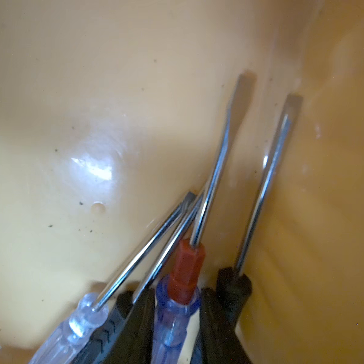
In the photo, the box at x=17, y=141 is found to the left of the gripper.
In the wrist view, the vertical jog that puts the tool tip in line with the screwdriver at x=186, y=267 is 0.6in up.
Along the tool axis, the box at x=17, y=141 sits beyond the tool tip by 0.7in.
